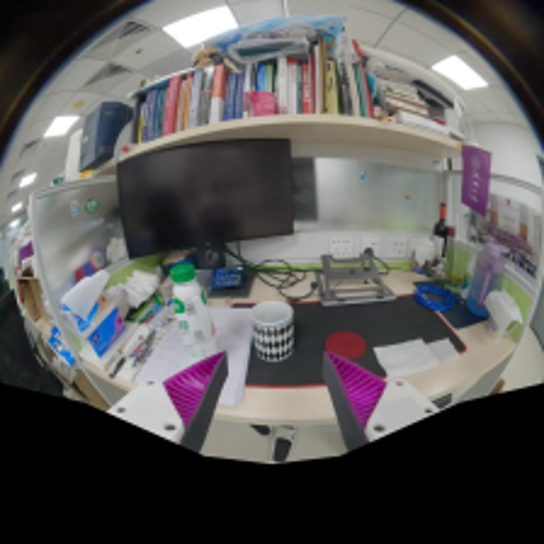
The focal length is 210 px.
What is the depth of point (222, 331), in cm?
46.8
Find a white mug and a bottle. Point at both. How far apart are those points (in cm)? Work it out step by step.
White mug: pixel (270, 343), depth ≈ 36.8 cm
Bottle: pixel (190, 309), depth ≈ 32.3 cm
Offset in the image plane ≈ 14.7 cm
Depth offset = 36.8 − 32.3 = 4.5 cm
Total distance = √(offset in the image plane² + depth offset²) = √(14.7² + 4.5²) = 15.4 cm
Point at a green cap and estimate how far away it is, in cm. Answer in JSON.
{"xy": [180, 273], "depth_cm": 30.9}
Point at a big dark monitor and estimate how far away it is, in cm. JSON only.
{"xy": [234, 190], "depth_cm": 60.3}
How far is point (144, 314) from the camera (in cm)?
52.9
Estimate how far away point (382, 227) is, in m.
0.726
